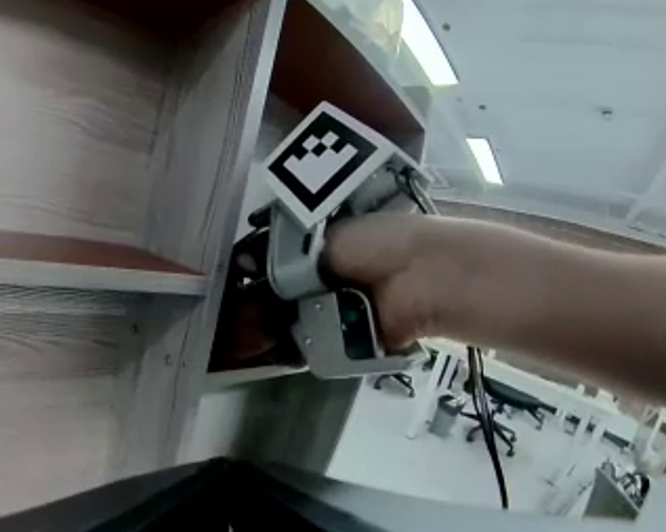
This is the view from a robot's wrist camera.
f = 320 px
the surface at <139, 341> z distance from camera = 22.6 centimeters.
closer: the surface at <433, 272> or the surface at <433, 47> = The surface at <433, 272>.
far object the surface at <339, 385> vs the surface at <496, 299> = The surface at <339, 385>.
